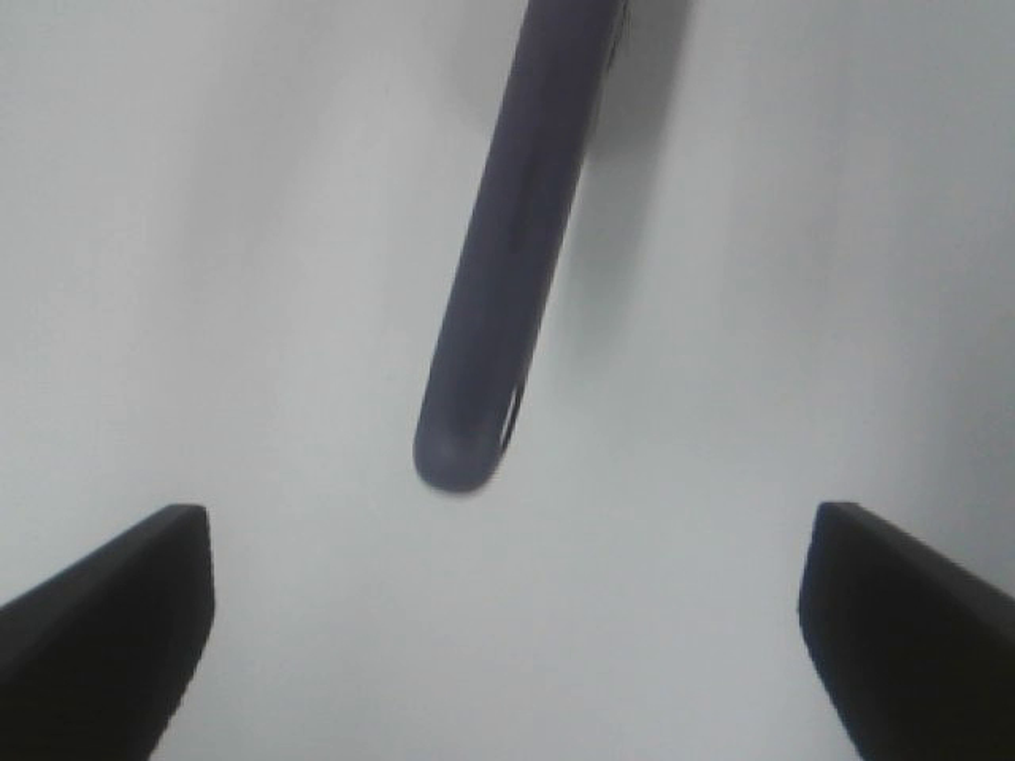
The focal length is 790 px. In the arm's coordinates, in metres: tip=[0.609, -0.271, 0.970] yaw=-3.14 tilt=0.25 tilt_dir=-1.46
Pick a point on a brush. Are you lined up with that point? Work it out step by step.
Brush: at (524, 238)
Where the gripper would land: (509, 420)
Error right in the image ~ 0.003 m
Error up in the image ~ 0.051 m
Image right, in the arm's axes = (cos(yaw), sin(yaw)) = (cos(-3.14), sin(-3.14)) = (-1.000, -0.002)
Image up, in the arm's axes = (-sin(yaw), cos(yaw)) = (0.002, -1.000)
Move = error right * image right + error up * image up = 0.003 * (-1.000, -0.002) + 0.051 * (0.002, -1.000) = (-0.003, -0.051) m
Target = tip + move = (0.609, -0.271) + (-0.003, -0.051) = (0.606, -0.322) m
Length of the move = sqrt((-0.003)**2 + (-0.051)**2) = 0.051 m
Lined up (within 0.02 m)? 0.051 >= 0.02, so no
